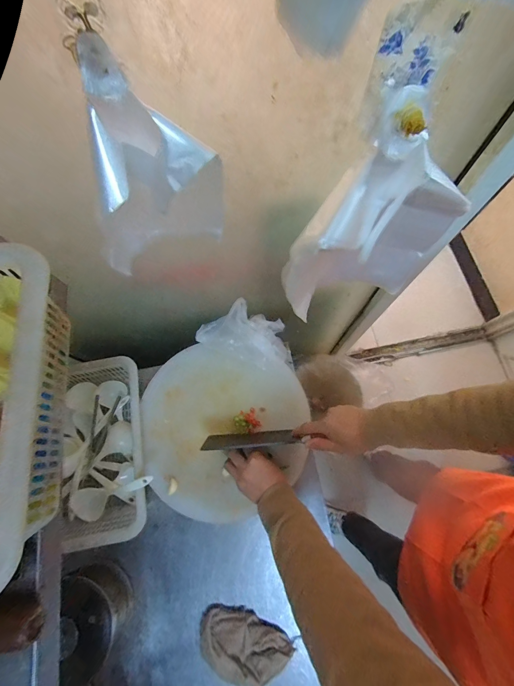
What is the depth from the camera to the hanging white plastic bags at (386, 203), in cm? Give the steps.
Edge pixels: (427, 96), (293, 311)
Physical size across the line of sight ≈ 35.4 cm
Size in the image = sqrt((427 - 293)^2 + (311 - 96)^2) = 253 px
Focal length ≈ 290 px
Distance = focal length * physical size / size in the image = 290 * 35.4 / 253 = 40.6 cm
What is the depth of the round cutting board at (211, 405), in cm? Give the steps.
Edge pixels: (214, 348), (214, 524)
Physical size across the line of sight ≈ 37.7 cm
Size in the image = 524 - 348 = 176 px
Distance = focal length * physical size / size in the image = 290 * 37.7 / 176 = 62.1 cm
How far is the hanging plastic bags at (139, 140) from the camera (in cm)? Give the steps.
Edge pixels: (90, 29), (128, 276)
Physical size across the line of sight ≈ 25.2 cm
Size in the image = sqrt((128 - 90)^2 + (276 - 29)^2) = 250 px
Distance = focal length * physical size / size in the image = 290 * 25.2 / 250 = 29.2 cm
